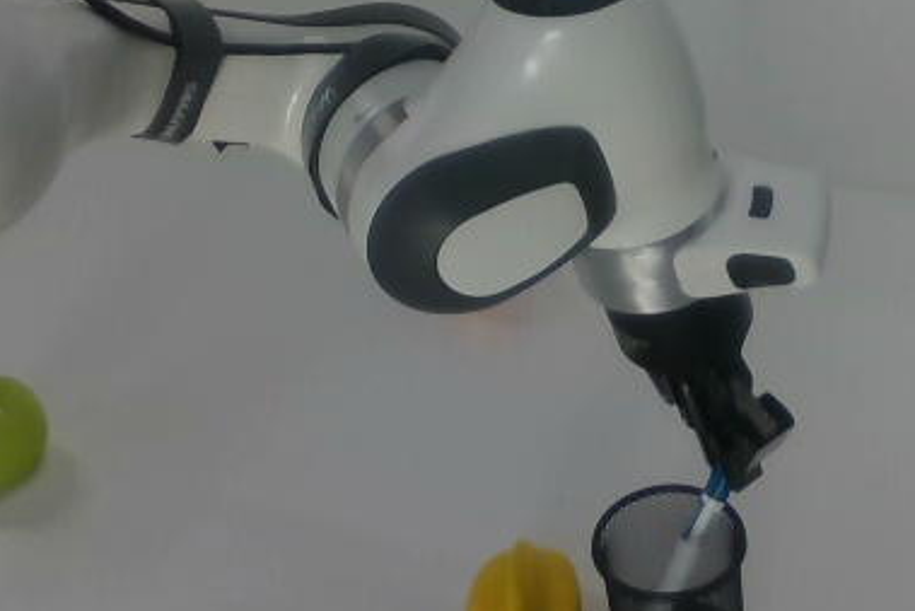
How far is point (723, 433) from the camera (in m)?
0.808
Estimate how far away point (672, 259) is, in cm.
69.0
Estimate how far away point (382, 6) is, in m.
0.720
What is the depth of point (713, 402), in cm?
77.8
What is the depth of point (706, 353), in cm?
74.4
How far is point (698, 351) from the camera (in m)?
0.741
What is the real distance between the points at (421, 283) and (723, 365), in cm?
19.6
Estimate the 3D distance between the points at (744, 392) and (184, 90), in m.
0.323
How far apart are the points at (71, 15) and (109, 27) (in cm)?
3.0
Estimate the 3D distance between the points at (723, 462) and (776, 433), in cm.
7.7
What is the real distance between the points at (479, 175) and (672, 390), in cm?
25.0
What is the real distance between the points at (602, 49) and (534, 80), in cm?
3.1
